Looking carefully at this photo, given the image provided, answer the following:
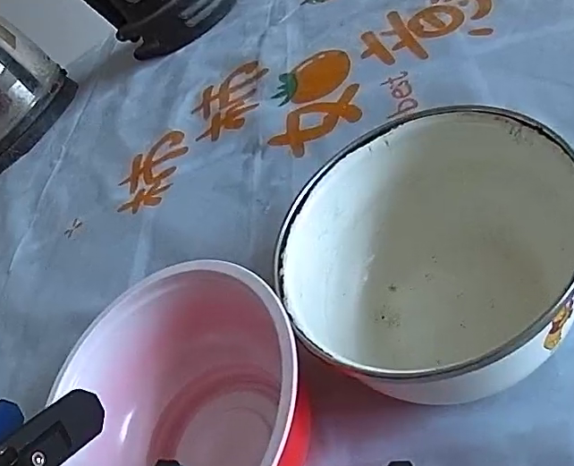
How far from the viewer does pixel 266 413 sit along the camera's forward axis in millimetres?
187

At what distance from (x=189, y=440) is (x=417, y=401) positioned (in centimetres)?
9.3

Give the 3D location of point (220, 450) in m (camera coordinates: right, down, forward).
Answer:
(-0.024, 0.079, 0.188)

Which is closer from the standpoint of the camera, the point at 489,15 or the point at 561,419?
the point at 561,419

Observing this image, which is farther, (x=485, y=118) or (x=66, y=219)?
(x=66, y=219)

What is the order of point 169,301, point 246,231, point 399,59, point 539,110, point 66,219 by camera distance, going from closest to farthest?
point 169,301 → point 539,110 → point 246,231 → point 399,59 → point 66,219

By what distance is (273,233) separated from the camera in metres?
0.277

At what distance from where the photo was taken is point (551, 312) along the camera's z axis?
127mm

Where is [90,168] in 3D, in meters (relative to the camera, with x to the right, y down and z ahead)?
(-0.169, -0.060, 0.458)

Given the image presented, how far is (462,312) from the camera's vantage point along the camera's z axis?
194 mm

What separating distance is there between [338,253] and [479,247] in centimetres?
5.4

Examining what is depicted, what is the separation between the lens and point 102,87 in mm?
595

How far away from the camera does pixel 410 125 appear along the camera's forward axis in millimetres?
201

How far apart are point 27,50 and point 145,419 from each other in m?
0.574

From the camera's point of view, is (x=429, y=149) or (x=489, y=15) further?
(x=489, y=15)

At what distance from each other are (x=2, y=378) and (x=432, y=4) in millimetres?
389

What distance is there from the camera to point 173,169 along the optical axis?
374 millimetres

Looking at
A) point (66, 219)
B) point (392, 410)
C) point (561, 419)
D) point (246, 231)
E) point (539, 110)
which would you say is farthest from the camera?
point (66, 219)

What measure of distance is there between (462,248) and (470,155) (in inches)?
1.44

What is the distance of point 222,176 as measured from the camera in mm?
334

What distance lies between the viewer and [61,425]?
16.8cm

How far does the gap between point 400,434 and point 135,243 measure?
0.220 m

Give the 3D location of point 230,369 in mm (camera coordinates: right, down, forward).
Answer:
(-21, 51, 201)
